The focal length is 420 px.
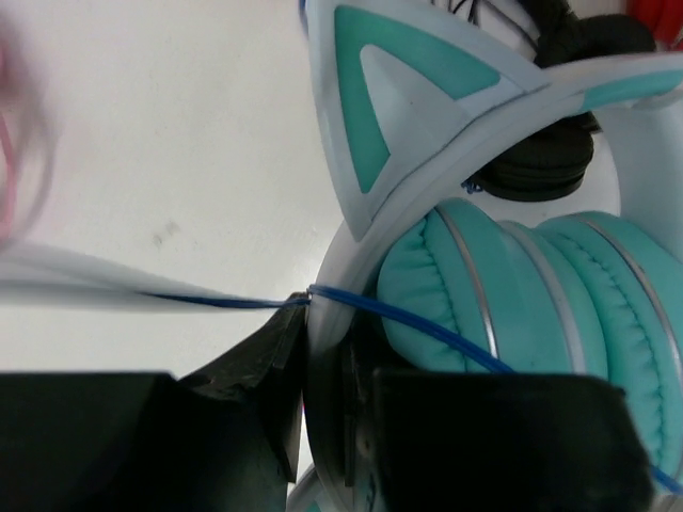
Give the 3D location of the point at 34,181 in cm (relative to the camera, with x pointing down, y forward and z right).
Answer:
(-6.4, 34.0, -25.2)

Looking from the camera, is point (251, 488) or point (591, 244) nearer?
point (251, 488)

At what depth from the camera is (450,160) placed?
89 millimetres

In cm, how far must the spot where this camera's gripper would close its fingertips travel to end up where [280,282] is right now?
18.1

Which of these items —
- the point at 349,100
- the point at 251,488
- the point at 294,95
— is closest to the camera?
the point at 251,488

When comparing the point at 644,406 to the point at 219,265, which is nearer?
the point at 644,406

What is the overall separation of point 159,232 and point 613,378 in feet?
1.05

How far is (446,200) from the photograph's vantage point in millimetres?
105

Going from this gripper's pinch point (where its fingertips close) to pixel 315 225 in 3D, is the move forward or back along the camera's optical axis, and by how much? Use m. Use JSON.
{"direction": "forward", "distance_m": 0.171}

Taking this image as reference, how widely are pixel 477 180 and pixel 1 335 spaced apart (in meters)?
0.40

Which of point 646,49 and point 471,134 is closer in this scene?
point 471,134

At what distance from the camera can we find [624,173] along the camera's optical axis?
117 mm

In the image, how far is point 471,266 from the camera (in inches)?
3.66

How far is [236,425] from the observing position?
2.00 inches

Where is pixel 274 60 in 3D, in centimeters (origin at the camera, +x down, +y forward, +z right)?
(-15.0, 31.3, -5.0)

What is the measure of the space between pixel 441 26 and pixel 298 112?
9.63 inches

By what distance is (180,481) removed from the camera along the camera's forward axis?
43 millimetres

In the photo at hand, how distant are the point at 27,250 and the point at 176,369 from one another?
16.1 cm

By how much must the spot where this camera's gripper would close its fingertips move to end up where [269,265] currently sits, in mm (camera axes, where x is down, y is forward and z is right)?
(-13, 176, -50)

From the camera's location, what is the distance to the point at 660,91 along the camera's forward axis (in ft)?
0.30

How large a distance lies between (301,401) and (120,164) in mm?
293

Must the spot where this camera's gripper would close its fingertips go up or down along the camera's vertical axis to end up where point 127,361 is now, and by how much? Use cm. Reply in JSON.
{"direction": "down", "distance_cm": 6.7}

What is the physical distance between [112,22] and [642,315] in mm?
390

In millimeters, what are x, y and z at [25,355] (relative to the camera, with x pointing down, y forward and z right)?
(82, 353, -270)

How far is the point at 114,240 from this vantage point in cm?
33.7

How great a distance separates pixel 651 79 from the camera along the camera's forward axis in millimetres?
88

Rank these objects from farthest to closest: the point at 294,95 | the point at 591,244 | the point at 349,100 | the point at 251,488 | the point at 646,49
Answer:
the point at 294,95
the point at 646,49
the point at 591,244
the point at 349,100
the point at 251,488
